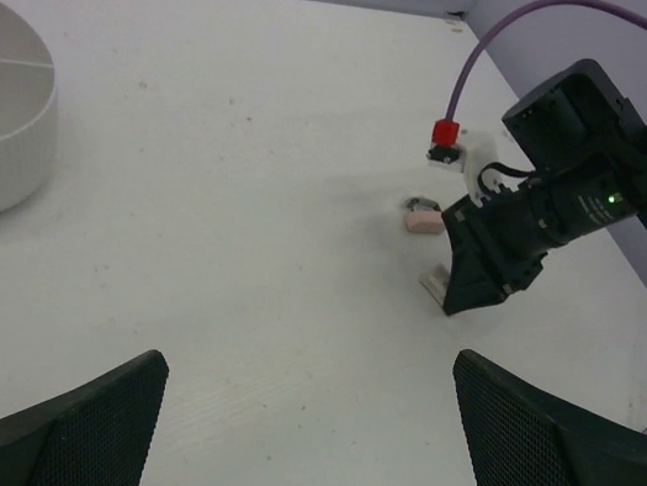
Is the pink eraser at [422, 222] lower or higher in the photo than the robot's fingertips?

higher

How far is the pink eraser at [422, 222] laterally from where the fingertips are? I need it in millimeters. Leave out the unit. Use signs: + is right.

112

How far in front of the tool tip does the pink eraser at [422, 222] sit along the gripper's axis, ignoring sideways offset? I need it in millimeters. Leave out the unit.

339

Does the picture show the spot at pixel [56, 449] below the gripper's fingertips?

yes

